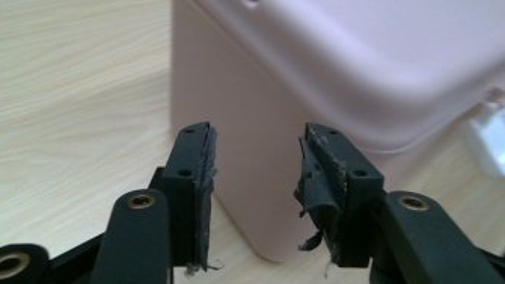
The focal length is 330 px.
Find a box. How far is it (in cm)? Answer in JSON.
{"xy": [370, 47], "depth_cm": 11.6}
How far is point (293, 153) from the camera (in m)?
0.142
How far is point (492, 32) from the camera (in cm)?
14.2
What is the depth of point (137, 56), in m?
0.330
